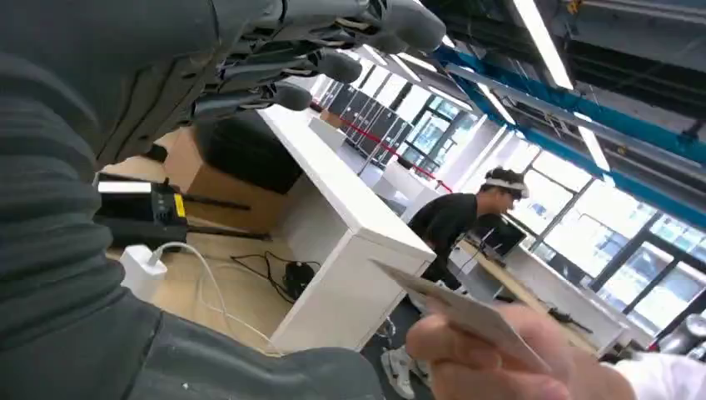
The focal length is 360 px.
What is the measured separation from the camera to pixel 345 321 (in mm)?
542

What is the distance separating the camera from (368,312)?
558mm

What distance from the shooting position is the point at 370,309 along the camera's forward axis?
1.827 ft

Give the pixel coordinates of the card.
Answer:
[466, 312]

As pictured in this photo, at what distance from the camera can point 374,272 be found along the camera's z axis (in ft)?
1.723

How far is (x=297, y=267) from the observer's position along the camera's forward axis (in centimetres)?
71.5

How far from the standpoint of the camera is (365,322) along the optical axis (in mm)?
564

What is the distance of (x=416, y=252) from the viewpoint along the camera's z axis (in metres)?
0.547

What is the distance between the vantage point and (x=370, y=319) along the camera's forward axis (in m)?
0.568
